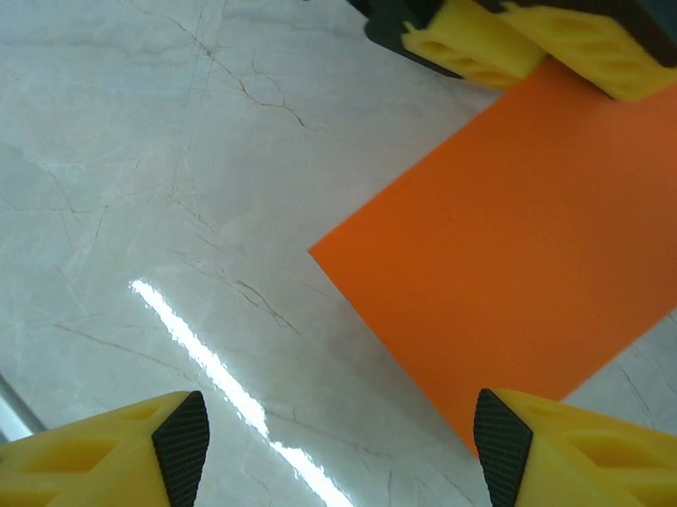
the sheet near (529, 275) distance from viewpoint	4.9 inches
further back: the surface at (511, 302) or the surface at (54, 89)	the surface at (54, 89)
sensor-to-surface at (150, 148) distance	6.6 inches
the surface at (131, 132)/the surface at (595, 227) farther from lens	the surface at (131, 132)
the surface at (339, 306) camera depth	6.1 inches
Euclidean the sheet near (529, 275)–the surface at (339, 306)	2.6 inches
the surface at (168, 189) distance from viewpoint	6.5 inches
